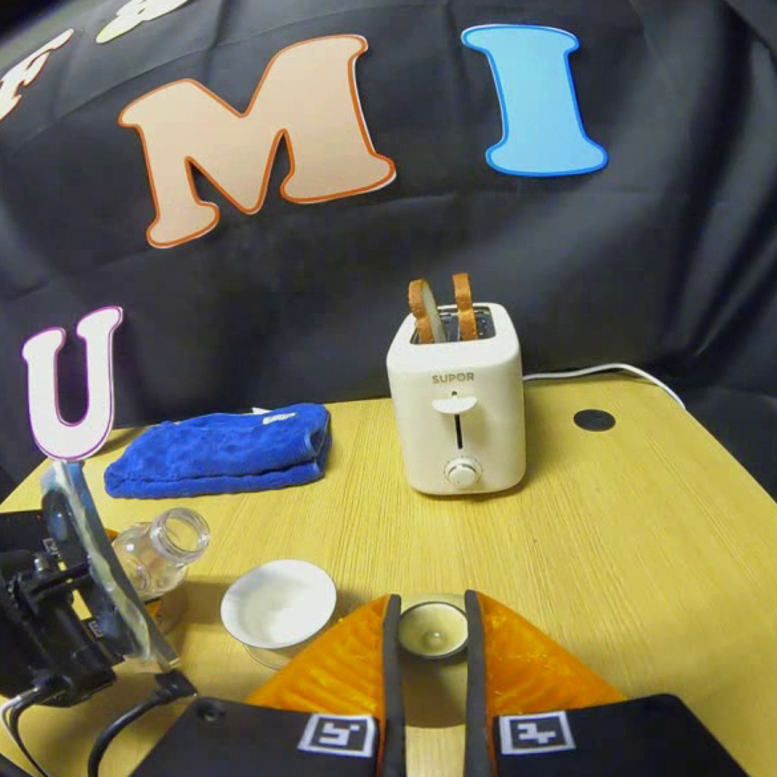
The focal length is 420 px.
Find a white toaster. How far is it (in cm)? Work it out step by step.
Location: (458, 397)
Opposite edges: (394, 405), (522, 394)
Size in the image = √((522 - 394)² + (405 - 394)²) = 128 px
Real size ≈ 11.6 cm
Depth = focal length × real size / size in the image = 420 × 11.6 / 128 = 38.1 cm
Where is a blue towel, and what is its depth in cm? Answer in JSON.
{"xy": [215, 453], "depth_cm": 51.6}
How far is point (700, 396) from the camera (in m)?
0.62
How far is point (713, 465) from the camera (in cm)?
40.7
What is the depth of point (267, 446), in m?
0.49
